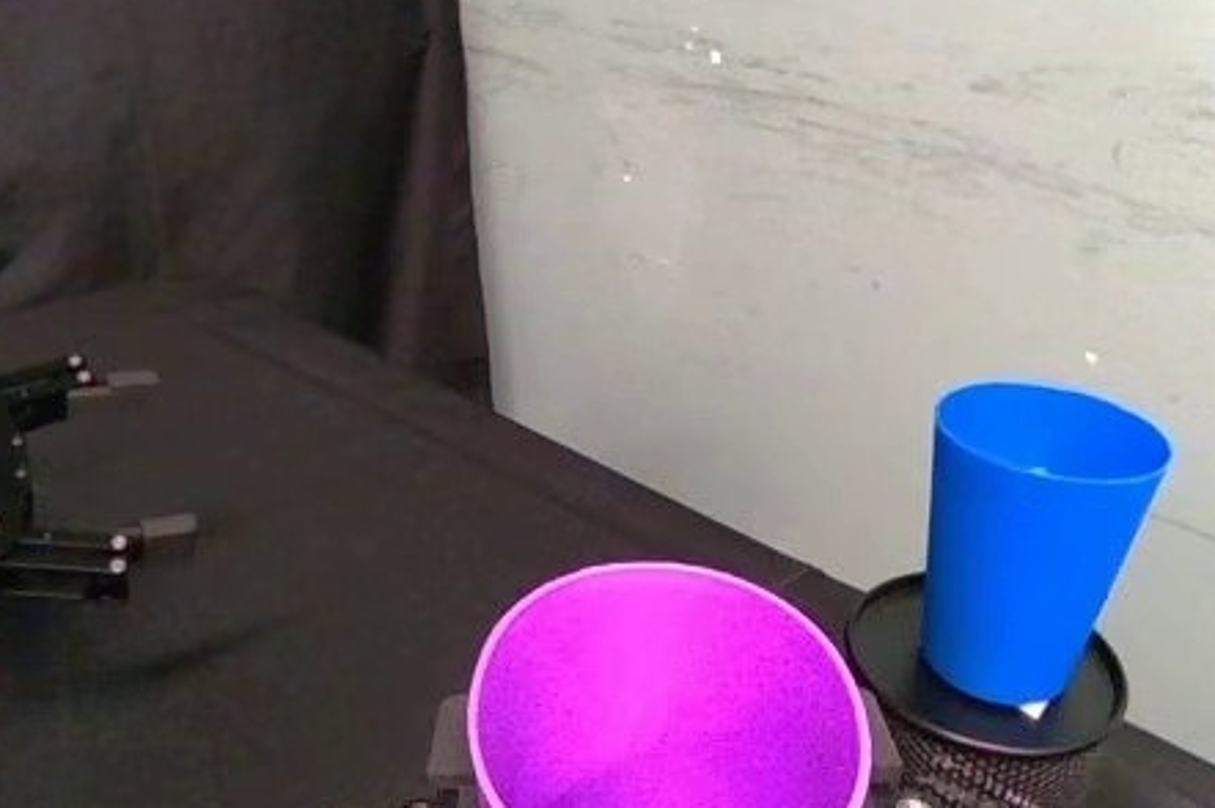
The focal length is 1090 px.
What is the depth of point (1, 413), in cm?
40.0
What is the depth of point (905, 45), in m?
0.711
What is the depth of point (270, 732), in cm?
42.9
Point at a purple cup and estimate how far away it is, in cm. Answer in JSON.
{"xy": [669, 729], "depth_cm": 16.9}
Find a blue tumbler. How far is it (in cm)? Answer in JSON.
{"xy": [1054, 545], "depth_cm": 28.7}
